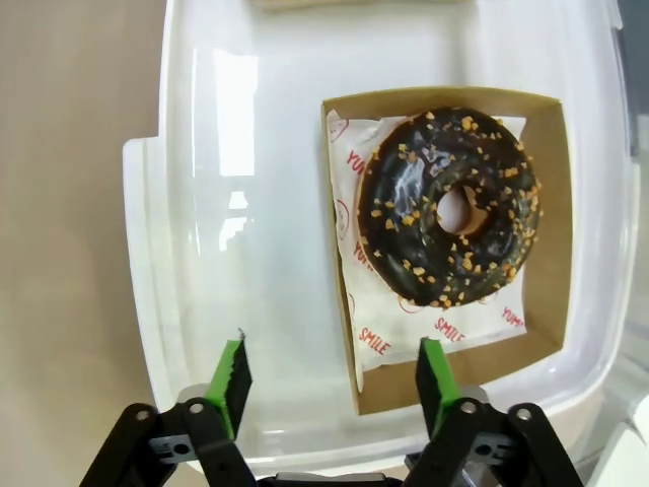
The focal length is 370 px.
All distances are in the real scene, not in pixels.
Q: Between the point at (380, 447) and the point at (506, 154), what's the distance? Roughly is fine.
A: approx. 17cm
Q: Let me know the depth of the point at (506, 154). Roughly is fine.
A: approx. 14cm
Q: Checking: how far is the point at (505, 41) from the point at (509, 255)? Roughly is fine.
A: approx. 13cm
